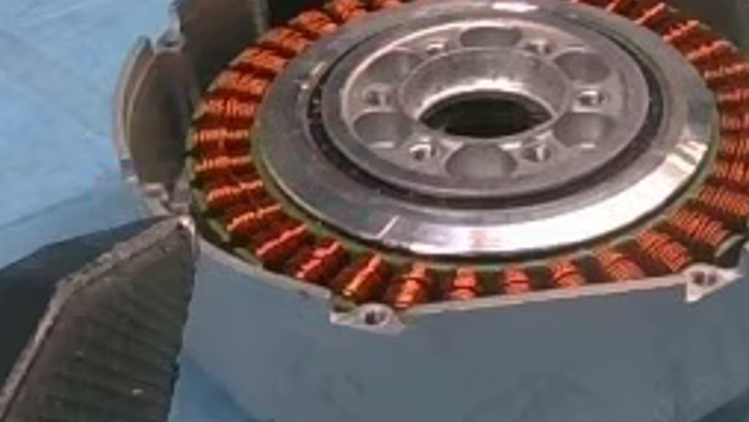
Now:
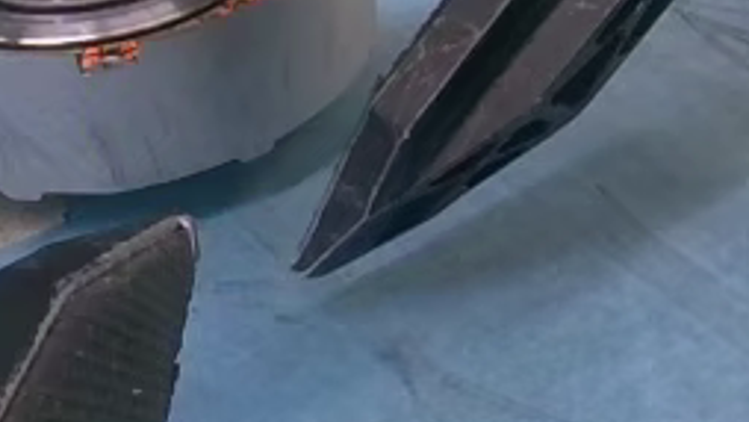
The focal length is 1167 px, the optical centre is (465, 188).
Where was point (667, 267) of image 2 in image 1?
hidden
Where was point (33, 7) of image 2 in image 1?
moved
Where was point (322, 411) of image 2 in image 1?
out of view
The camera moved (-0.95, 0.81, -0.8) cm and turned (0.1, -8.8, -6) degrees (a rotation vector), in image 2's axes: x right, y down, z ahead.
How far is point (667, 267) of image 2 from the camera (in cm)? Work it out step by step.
In image 1: hidden, so can't triangulate
Depth by eye ~ 16.5 cm
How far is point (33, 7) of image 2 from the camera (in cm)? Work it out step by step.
In image 1: it moved, so can't triangulate
Depth by eye ~ 17.6 cm
